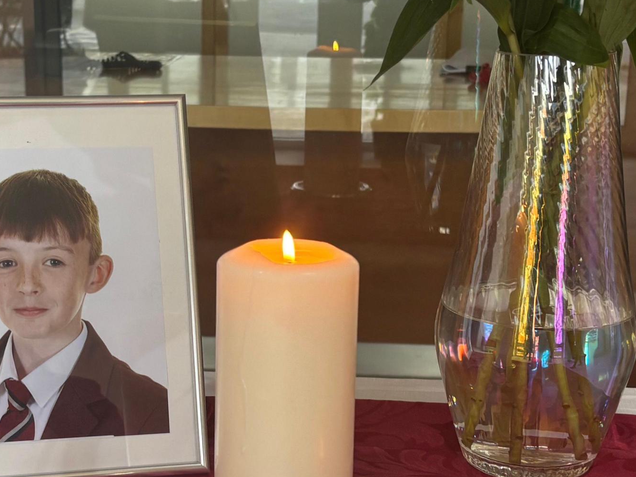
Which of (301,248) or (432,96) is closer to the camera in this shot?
(301,248)

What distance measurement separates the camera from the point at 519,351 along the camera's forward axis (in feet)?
2.31

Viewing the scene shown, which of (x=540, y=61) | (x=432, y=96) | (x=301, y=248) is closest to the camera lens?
(x=301, y=248)

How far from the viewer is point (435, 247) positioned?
49.3 inches

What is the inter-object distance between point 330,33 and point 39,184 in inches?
22.4

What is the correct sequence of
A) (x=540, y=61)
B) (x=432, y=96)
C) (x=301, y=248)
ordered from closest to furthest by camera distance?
1. (x=301, y=248)
2. (x=540, y=61)
3. (x=432, y=96)

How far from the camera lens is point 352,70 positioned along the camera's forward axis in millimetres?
1244

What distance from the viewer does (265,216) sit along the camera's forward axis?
4.16 feet

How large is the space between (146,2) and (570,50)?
681 millimetres

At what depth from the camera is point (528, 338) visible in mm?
698

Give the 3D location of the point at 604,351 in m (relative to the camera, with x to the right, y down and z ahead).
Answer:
(0.16, 0.07, 0.70)

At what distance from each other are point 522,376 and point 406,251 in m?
0.55

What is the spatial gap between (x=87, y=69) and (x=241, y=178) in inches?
8.0

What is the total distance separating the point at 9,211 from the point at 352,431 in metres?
0.28

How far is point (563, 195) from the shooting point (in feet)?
2.22

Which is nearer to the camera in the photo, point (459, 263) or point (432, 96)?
point (459, 263)

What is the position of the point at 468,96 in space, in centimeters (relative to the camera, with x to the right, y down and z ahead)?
(15, -14, 122)

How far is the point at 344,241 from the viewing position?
1.27 meters

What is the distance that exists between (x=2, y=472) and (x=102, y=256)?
0.14 metres

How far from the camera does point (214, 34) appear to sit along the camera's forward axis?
123 centimetres

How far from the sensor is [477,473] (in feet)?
2.47

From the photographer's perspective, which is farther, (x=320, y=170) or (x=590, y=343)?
(x=320, y=170)

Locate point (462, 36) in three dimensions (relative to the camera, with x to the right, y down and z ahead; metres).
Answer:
(0.14, -0.20, 1.20)
